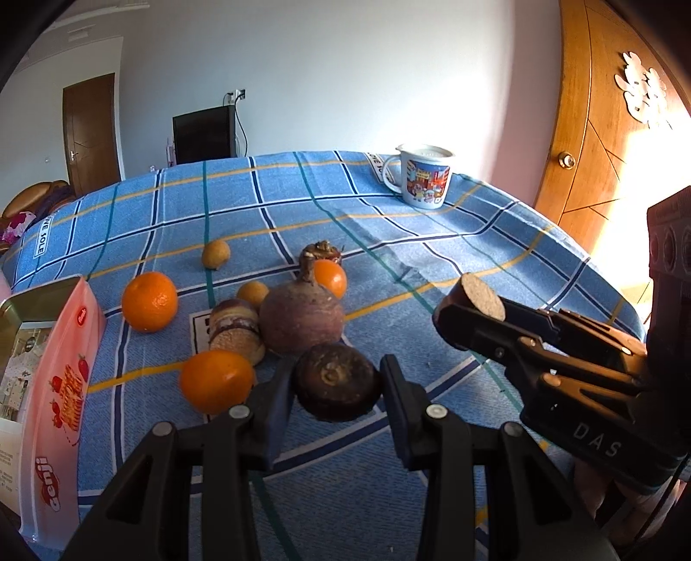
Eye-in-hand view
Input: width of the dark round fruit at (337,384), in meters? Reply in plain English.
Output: Around 0.036 m, I'd say.
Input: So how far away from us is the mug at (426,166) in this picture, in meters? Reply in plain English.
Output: About 0.348 m from the camera.
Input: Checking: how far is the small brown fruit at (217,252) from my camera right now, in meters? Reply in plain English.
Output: Roughly 0.218 m.
